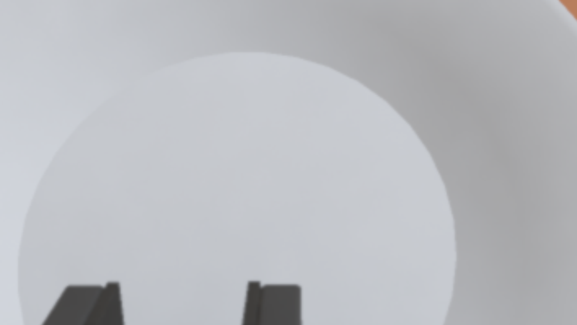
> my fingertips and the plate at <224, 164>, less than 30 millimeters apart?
no
